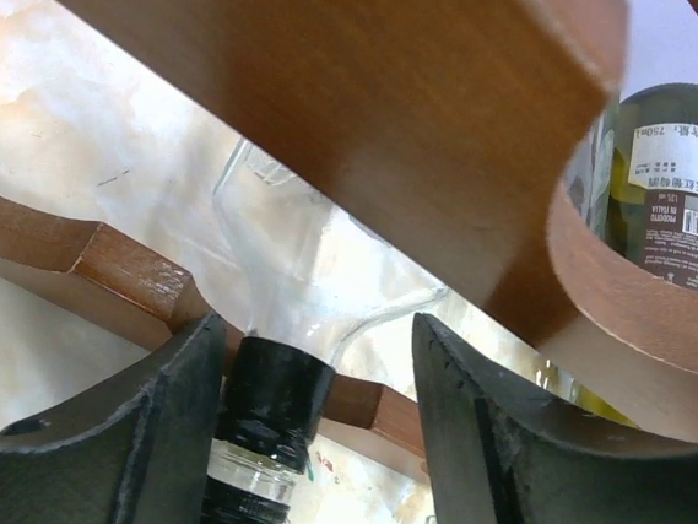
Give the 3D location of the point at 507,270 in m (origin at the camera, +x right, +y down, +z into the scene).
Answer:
(0.023, 0.001, 0.078)

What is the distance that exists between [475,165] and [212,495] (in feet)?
0.34

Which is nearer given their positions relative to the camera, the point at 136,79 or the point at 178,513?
the point at 178,513

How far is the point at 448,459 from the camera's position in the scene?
11.0 cm

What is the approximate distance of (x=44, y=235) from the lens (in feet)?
0.41

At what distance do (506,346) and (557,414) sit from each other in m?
0.20

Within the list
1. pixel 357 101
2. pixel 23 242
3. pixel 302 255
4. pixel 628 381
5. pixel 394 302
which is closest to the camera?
pixel 357 101

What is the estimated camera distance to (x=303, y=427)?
139 millimetres

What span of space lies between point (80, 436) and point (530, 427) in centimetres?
6.0

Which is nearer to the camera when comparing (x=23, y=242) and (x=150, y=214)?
(x=23, y=242)

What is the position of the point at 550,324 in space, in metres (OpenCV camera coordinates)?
(0.032, 0.010, 0.088)

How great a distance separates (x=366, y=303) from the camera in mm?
225

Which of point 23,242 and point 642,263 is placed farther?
point 642,263

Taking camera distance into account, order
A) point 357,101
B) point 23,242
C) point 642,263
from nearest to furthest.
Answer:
1. point 357,101
2. point 23,242
3. point 642,263

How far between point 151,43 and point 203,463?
9.1 cm

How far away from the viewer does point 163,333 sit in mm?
136

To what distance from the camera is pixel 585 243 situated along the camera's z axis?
0.08m

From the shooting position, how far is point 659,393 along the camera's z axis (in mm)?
94

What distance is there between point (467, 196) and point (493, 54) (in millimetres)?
21

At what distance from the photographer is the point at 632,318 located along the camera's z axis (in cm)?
8.6

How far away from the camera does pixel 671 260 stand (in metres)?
0.26

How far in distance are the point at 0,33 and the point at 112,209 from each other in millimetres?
65

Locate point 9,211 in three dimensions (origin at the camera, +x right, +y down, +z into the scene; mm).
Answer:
(-86, -13, 128)
